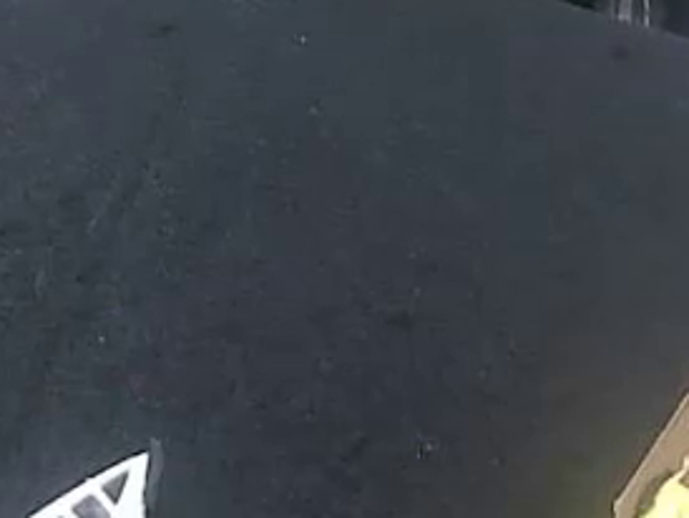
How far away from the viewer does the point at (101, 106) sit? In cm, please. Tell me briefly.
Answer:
The distance from the camera to the point at (101, 106) is 34.0cm.
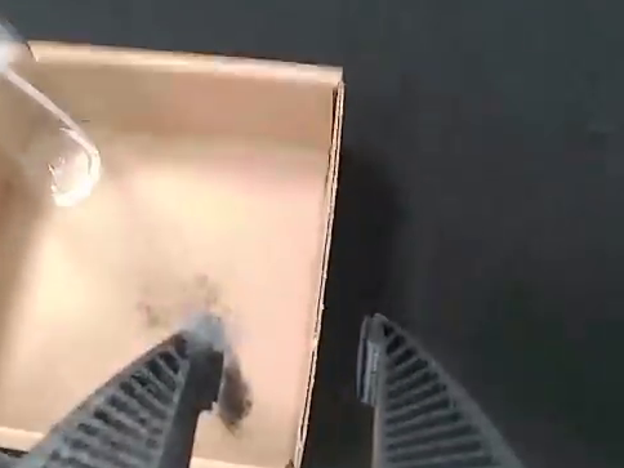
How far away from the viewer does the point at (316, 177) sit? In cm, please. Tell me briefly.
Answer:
The distance from the camera to the point at (316, 177) is 26.0cm.
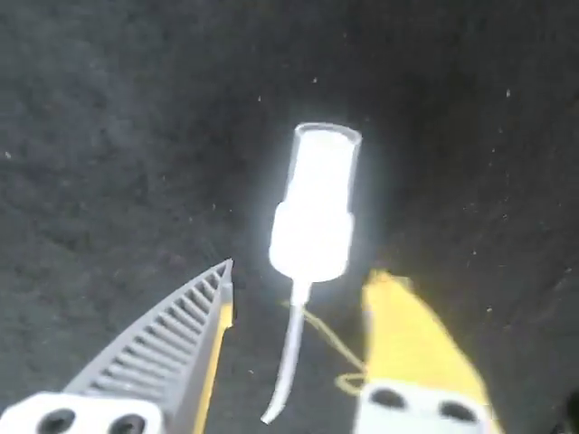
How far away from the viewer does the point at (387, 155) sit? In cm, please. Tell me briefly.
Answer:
The distance from the camera to the point at (387, 155) is 12.2cm.
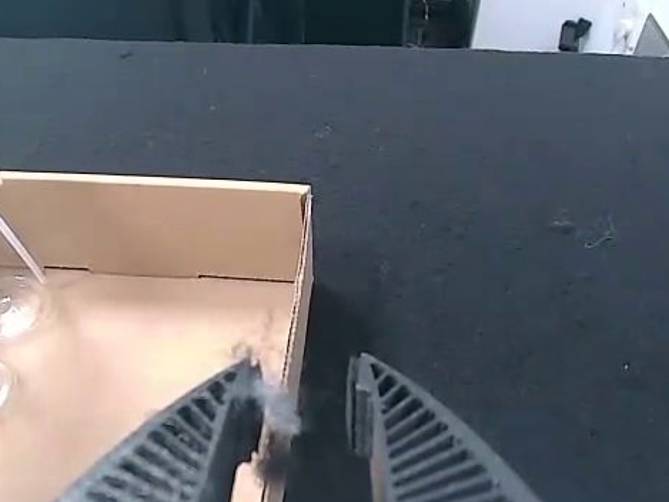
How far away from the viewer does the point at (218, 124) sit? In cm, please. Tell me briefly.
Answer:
The distance from the camera to the point at (218, 124) is 35.3cm.
